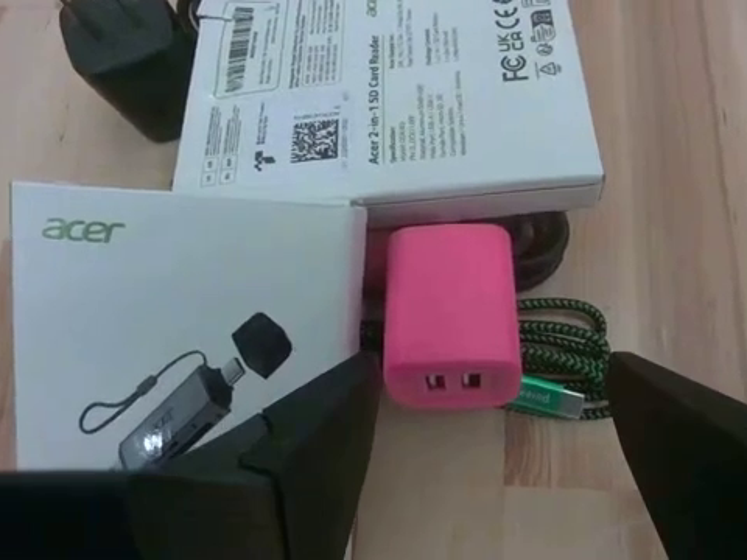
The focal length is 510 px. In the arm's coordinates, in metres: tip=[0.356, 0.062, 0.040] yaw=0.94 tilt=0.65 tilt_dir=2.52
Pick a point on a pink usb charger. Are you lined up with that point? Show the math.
Pink usb charger: pixel (448, 336)
Where the gripper would land if lowered vertically: (496, 374)
Gap right in the picture ~ -0.011 m
Gap up in the picture ~ 0.008 m
Picture right, in the arm's axes = (cos(yaw), sin(yaw)) = (cos(0.94), sin(0.94)) = (0.590, 0.808)
Picture up, in the arm's axes = (-sin(yaw), cos(yaw)) = (-0.808, 0.590)
Move = gap right * picture right + gap up * picture up = -0.011 * (0.590, 0.808) + 0.008 * (-0.808, 0.590) = (-0.013, -0.004) m
Goal = tip + move = (0.356, 0.062) + (-0.013, -0.004) = (0.343, 0.058) m
Distance to move = sqrt((-0.013)**2 + (-0.004)**2) = 0.014 m
Lined up (within 0.02 m)? 0.014 < 0.02, so yes
